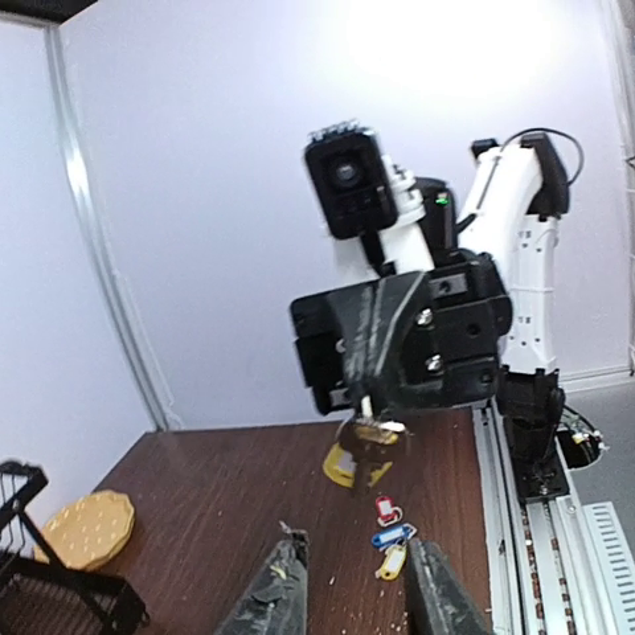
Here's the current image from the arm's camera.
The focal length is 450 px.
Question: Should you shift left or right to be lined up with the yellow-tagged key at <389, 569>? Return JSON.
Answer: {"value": "right"}

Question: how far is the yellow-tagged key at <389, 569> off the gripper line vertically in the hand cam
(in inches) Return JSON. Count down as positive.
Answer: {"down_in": 14.1}

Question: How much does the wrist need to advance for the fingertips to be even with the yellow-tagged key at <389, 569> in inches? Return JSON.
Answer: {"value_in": 9.6}

